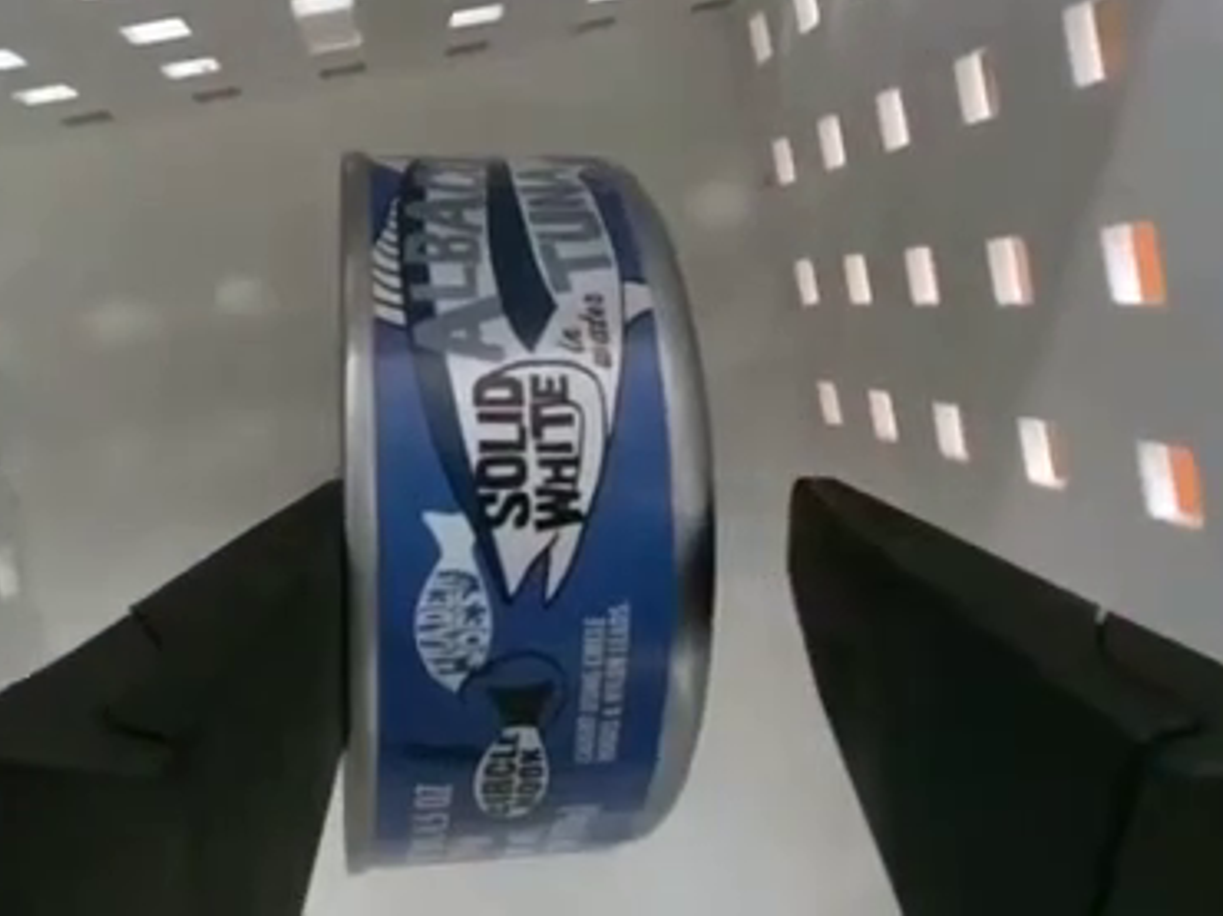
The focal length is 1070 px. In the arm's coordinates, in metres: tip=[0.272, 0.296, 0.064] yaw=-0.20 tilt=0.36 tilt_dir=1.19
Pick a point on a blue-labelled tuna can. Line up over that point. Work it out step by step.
Blue-labelled tuna can: pixel (527, 401)
Where the gripper would land: (587, 516)
Gap right in the picture ≈ -0.008 m
Gap up in the picture ≈ 0.014 m
Picture right, in the arm's axes = (cos(yaw), sin(yaw)) = (cos(-0.20), sin(-0.20)) = (0.980, -0.199)
Picture up, in the arm's axes = (-sin(yaw), cos(yaw)) = (0.199, 0.980)
Move = gap right × picture right + gap up × picture up = -0.008 × (0.980, -0.199) + 0.014 × (0.199, 0.980) = (-0.005, 0.015) m
Goal = tip + move = (0.272, 0.296) + (-0.005, 0.015) = (0.267, 0.311) m
Distance to move = √((-0.005)² + 0.015²) = 0.016 m
Lined up before moving (within 0.02 m)? 0.016 < 0.02, so yes
